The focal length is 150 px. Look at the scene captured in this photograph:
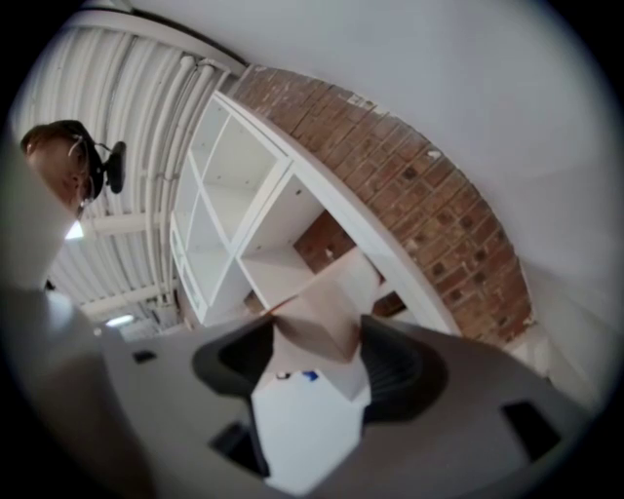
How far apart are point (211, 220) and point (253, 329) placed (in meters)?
0.693

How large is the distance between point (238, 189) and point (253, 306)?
2.371ft

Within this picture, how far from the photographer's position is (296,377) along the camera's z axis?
0.552m

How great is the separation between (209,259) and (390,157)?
92.0 cm

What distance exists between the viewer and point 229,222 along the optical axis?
40.0cm

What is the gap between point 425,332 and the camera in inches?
2.15

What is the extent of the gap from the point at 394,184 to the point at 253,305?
99.6 centimetres

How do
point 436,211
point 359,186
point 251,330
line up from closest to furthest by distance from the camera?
point 251,330 → point 436,211 → point 359,186

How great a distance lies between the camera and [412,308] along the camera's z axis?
17.0 cm

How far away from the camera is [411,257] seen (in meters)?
0.418

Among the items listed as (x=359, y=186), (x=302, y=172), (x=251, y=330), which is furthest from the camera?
(x=359, y=186)

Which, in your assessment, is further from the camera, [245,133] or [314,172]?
[245,133]

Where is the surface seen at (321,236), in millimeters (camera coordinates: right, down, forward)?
(25, -39, 566)

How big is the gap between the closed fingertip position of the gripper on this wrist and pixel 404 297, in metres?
0.145

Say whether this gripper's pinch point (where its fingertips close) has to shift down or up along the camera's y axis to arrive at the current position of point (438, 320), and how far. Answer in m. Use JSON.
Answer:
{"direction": "down", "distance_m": 0.049}

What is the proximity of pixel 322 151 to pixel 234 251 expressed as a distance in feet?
1.550

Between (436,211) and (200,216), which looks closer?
(436,211)

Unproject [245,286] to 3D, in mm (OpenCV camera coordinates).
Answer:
(-325, 186, 637)

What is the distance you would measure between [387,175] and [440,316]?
0.421 metres

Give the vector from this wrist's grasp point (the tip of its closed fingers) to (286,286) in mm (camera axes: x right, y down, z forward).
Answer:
(-71, 56, 282)

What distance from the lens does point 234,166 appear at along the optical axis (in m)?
0.454

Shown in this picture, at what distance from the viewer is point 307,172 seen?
216mm

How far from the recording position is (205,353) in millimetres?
41

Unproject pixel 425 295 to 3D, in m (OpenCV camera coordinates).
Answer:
(0.145, 0.065, 0.161)

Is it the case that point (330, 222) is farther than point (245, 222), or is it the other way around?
point (330, 222)

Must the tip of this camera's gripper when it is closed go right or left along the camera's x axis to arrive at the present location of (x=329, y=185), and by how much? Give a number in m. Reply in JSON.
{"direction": "right", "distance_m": 0.028}

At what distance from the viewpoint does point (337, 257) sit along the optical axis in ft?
1.796
